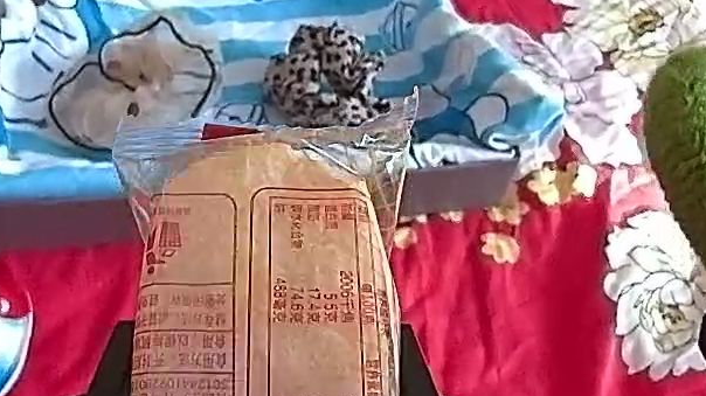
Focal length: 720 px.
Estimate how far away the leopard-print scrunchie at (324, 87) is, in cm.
42.7
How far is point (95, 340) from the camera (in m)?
0.328
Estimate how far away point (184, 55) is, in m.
0.391
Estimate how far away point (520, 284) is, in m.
0.358
